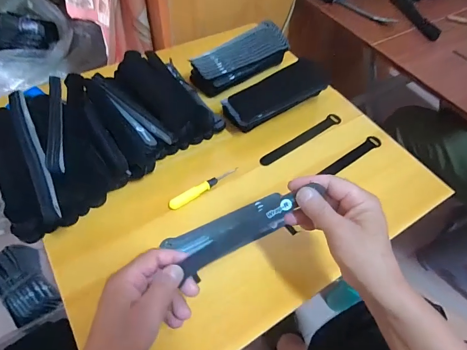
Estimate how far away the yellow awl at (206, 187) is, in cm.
50.0
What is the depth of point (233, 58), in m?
0.59
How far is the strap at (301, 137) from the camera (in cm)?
58.6
